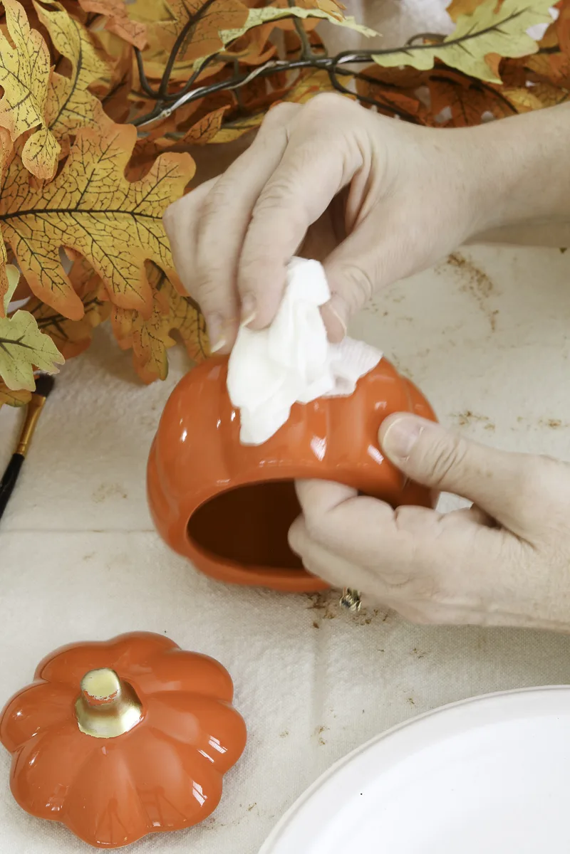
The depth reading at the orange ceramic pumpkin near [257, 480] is 49.8 centimeters.
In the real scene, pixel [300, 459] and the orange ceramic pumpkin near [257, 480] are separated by 2.1 centimeters, point to point.
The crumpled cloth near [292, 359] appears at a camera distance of 48.2 centimeters.
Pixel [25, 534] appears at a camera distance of 60.9 centimeters.
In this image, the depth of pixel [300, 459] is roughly 48.9 centimeters.
